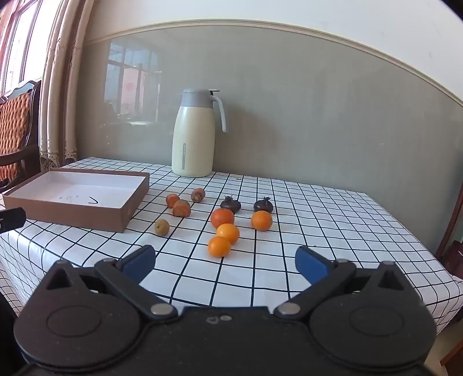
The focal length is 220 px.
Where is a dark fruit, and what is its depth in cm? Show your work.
Position in the image: (264, 204)
Opposite edges: (255, 203), (273, 205)
Apparent size = √((273 - 255)² + (205 - 203)²) = 18 px
True size ≈ 3.9 cm
Distance from the camera = focal length × true size / apparent size = 220 × 3.9 / 18 = 47.7 cm
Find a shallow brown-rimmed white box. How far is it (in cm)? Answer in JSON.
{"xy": [103, 200], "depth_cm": 43.7}
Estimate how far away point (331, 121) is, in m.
0.657
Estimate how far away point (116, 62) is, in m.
0.679
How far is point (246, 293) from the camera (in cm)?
24.7
